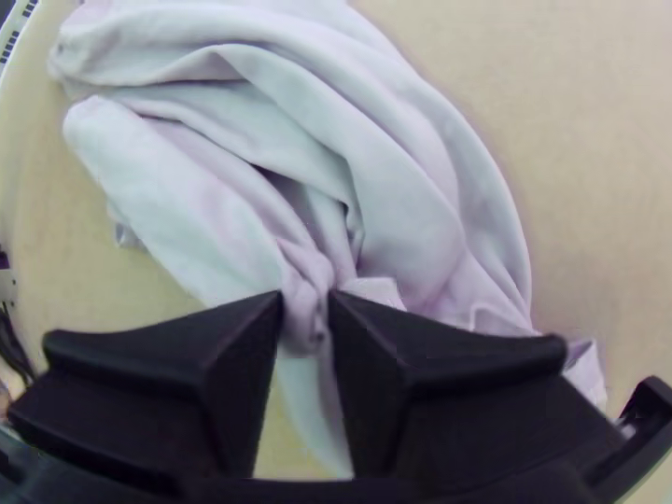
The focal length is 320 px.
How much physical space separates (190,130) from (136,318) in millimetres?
150

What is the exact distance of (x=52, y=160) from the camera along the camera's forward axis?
0.223 meters

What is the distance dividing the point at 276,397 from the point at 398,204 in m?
0.140

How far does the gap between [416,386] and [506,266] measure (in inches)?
4.98

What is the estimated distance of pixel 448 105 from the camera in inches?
5.33

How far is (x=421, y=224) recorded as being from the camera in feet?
0.433

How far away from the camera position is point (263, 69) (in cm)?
13.8

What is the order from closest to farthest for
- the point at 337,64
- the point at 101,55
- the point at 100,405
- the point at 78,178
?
the point at 100,405, the point at 337,64, the point at 101,55, the point at 78,178

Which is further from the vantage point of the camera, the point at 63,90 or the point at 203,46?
the point at 63,90

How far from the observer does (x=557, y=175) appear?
5.64 inches

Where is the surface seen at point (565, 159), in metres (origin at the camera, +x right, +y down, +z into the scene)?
(0.131, -0.047, 0.141)

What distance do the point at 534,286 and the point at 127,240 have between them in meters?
0.267

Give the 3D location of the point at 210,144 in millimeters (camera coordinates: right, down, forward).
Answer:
(-65, -55, 150)

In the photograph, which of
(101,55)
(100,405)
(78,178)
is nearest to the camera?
(100,405)

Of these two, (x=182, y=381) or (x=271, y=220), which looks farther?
(x=271, y=220)

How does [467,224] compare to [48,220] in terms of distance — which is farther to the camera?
[48,220]

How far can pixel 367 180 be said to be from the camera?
0.128 metres

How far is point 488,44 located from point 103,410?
0.218m

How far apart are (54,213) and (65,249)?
0.043 metres

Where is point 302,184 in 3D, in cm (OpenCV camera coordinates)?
(-1.5, -3.1, 14.6)

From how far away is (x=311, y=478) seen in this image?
0.189m

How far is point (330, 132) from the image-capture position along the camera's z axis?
0.434ft

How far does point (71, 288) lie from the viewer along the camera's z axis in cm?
22.6
